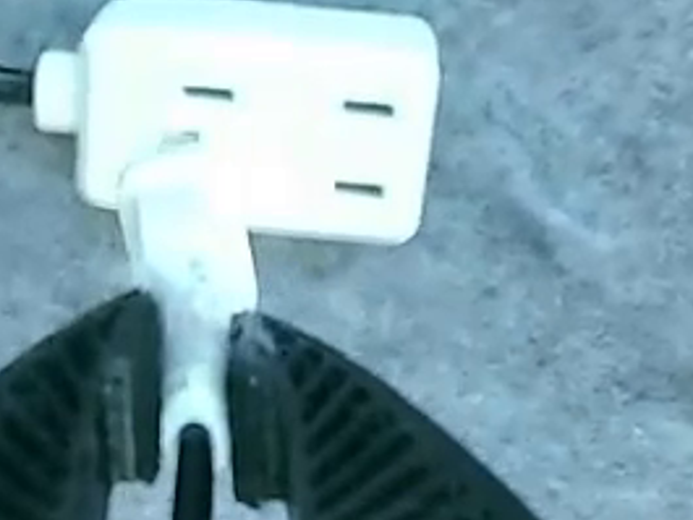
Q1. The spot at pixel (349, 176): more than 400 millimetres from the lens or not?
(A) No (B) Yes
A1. A

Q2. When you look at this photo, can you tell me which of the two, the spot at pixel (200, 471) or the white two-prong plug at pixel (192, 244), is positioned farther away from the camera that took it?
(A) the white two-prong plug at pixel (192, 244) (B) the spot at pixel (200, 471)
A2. A

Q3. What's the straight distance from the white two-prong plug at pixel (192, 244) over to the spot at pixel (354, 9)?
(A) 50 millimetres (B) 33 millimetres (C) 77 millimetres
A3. A

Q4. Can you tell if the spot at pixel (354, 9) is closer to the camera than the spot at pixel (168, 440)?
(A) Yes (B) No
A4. B

